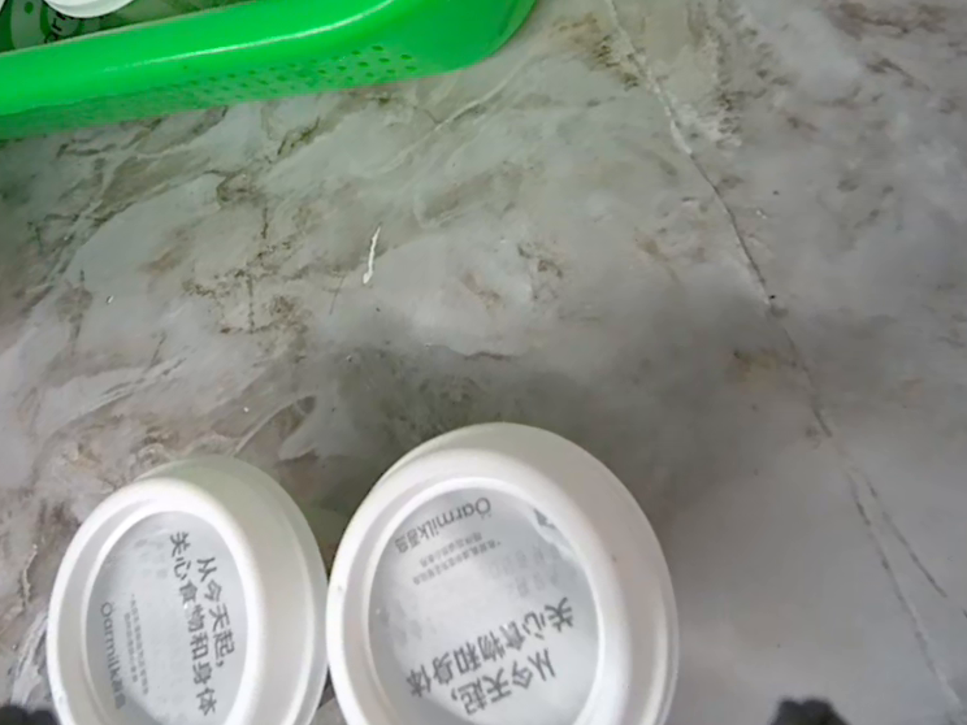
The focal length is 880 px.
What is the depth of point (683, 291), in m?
0.244
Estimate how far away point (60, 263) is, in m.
0.345
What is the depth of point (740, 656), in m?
0.217
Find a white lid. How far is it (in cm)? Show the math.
Position in the image: (497, 582)
Opposite edges: (329, 628), (675, 628)
Size in pixels = 675 - 329 = 346 px
Physical size ≈ 6.9 cm
Distance = focal length * physical size / size in pixels = 880 * 6.9 / 346 = 17.5 cm
